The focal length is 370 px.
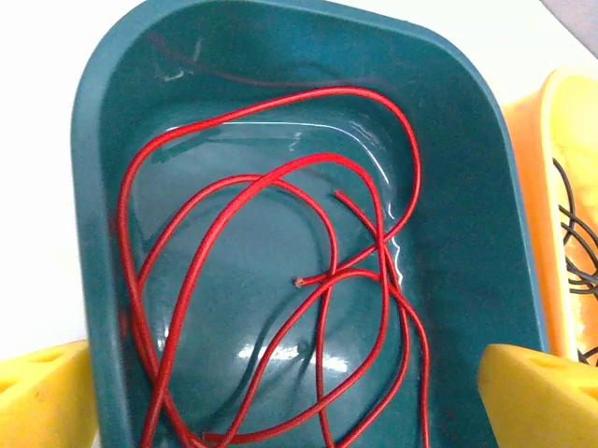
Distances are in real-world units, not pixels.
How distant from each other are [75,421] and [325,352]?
0.12m

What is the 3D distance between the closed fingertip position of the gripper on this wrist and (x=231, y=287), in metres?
0.07

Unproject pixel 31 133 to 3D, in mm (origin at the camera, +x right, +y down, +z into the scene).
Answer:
(-94, -34, 130)

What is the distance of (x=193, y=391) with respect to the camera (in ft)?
0.47

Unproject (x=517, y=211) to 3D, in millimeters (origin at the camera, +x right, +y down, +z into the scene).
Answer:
(96, -7, 156)

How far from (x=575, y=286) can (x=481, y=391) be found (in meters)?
0.23

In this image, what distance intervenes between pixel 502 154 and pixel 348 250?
0.269ft

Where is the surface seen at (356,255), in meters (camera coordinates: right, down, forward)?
(0.033, 0.014, 0.189)

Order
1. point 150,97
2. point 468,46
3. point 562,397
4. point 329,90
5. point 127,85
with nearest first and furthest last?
point 562,397
point 127,85
point 150,97
point 329,90
point 468,46

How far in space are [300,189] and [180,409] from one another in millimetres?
107

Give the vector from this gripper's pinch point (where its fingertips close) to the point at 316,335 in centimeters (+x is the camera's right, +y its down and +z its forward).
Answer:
(1.0, 1.7, 7.9)

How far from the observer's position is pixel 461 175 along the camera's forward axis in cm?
17.7

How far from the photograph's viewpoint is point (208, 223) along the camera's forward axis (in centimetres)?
15.4

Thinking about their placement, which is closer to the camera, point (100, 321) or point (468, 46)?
point (100, 321)

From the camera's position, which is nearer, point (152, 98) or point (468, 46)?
point (152, 98)

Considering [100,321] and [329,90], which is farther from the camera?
[329,90]

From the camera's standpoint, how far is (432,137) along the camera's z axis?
0.610 ft

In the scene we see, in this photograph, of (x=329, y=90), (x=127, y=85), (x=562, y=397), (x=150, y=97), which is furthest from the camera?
(x=329, y=90)

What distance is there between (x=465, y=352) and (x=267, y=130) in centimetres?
14.6

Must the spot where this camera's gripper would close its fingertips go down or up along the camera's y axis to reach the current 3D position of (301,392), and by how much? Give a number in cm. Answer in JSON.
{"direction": "down", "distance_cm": 4.1}

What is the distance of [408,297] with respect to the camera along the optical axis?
7.98 inches

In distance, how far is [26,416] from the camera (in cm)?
6.6

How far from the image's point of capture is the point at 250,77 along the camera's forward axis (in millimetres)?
142

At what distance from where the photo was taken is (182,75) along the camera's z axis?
0.418 feet

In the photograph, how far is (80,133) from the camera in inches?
3.18

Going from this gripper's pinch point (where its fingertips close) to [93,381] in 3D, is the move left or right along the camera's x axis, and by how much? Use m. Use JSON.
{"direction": "left", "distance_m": 0.043}

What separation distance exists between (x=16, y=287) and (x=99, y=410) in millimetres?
73
